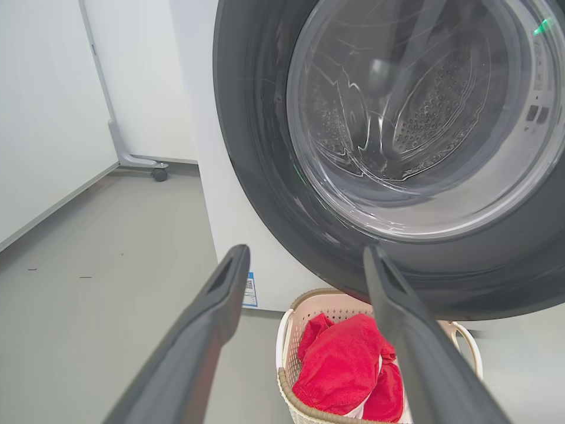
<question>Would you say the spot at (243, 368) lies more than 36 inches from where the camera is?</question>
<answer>No</answer>
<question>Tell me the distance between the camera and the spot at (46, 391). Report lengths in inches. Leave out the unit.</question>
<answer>18.0</answer>
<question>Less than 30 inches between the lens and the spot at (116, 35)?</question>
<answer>No</answer>
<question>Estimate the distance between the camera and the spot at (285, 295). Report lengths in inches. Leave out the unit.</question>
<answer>22.8</answer>
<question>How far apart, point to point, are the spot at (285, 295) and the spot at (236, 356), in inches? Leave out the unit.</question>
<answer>5.6</answer>
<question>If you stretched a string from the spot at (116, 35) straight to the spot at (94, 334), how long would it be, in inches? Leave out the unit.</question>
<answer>35.4</answer>
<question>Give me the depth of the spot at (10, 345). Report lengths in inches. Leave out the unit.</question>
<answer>20.3</answer>
